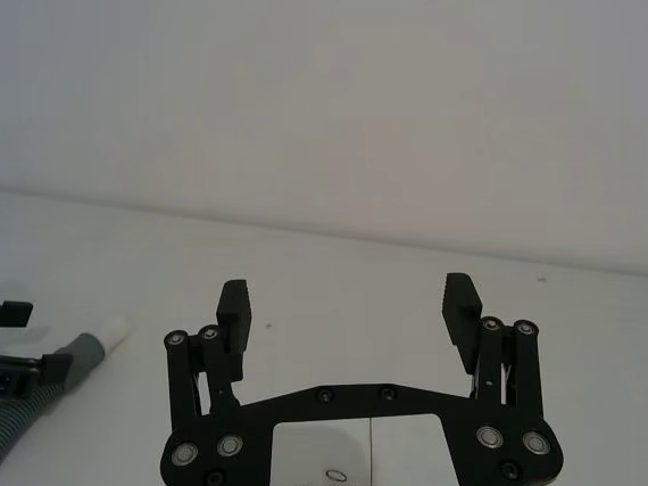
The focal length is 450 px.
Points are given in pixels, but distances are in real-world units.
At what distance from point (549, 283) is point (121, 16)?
0.487m

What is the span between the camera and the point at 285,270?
1.419 feet

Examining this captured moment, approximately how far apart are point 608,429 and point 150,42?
0.502m

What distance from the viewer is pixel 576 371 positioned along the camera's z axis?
1.099ft

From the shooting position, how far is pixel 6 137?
1.704 ft

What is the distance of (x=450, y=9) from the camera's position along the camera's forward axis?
369 mm

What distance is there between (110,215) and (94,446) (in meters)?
0.304

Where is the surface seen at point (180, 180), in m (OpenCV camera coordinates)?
(-0.165, -0.072, 0.515)

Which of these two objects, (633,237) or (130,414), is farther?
(633,237)

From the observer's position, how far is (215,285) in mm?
411

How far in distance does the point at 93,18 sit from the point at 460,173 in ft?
1.271

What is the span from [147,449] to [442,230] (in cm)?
34.5

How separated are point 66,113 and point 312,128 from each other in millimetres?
275

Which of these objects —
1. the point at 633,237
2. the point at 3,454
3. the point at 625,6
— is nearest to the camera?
the point at 3,454

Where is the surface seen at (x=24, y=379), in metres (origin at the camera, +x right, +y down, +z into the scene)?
(-0.179, 0.082, 0.267)

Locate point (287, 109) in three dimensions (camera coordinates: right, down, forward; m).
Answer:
(-0.036, -0.132, 0.443)

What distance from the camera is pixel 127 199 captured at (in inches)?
21.25

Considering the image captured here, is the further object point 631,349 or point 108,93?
point 108,93

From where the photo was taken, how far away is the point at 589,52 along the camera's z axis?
0.368 metres

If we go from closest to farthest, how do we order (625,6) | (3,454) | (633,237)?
(3,454) < (625,6) < (633,237)

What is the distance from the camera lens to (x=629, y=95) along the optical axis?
0.380 meters

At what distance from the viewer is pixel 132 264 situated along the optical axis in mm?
432

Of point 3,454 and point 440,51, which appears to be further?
point 440,51
